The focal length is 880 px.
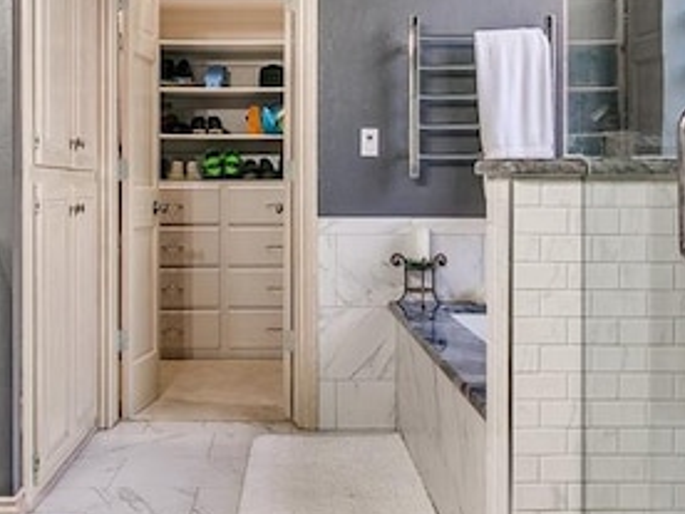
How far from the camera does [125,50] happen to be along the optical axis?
11.6ft

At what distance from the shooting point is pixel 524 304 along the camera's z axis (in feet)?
5.46

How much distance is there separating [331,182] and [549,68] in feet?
3.23

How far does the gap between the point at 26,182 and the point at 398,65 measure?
1.61 metres

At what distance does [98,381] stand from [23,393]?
92 cm

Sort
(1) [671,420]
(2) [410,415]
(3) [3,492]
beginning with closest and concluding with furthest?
(1) [671,420]
(3) [3,492]
(2) [410,415]

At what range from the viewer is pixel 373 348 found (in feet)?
11.7

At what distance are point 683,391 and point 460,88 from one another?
7.17 ft

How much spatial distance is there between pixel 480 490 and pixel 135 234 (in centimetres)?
214

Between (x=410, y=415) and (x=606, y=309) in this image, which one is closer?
(x=606, y=309)

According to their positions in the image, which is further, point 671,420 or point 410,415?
point 410,415

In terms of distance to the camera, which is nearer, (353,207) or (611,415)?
(611,415)

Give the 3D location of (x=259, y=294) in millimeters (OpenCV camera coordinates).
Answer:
(-461, 195, 4852)

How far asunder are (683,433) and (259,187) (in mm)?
3445

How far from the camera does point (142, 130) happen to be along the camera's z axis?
3.79 m

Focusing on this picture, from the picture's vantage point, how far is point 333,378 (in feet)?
11.7

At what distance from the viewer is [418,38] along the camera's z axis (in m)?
3.47

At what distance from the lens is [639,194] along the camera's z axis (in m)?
1.62

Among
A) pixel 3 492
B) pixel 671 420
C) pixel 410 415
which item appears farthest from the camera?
pixel 410 415

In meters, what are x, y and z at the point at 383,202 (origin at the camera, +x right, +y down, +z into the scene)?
(0.16, -0.23, 3.57)

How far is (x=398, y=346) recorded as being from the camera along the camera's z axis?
3.47m

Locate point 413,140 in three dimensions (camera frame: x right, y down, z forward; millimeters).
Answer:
(281, -472, 3484)

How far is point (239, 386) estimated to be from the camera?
4.30m
